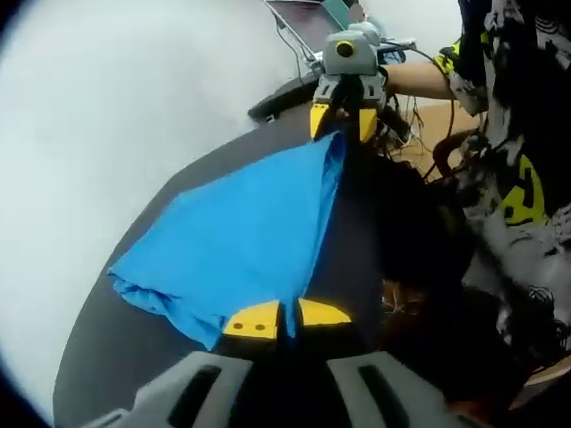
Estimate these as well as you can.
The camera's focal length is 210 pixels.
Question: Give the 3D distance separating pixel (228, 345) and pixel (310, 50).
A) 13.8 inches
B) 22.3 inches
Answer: B)

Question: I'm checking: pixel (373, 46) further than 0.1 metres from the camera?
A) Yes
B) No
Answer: A)

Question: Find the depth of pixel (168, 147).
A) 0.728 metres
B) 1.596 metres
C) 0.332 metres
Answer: A)

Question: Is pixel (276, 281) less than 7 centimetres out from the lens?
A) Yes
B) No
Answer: B)

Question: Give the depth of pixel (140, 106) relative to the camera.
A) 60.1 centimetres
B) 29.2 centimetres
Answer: A)

